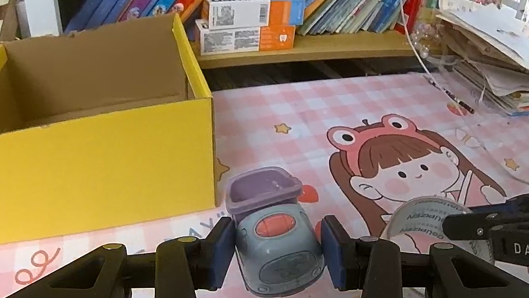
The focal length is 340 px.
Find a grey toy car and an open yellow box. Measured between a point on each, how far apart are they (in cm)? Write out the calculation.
Grey toy car: at (266, 196), depth ≈ 14.6 cm
Open yellow box: at (87, 173), depth ≈ 23.1 cm
Gap across the image ≈ 14.1 cm
Depth gap = 23.1 - 14.6 = 8.5 cm
Straight-line distance = sqrt(gap across the image^2 + depth gap^2) = sqrt(14.1^2 + 8.5^2) = 16.5 cm
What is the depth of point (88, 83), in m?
0.389
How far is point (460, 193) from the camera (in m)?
0.354
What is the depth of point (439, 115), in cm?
49.1
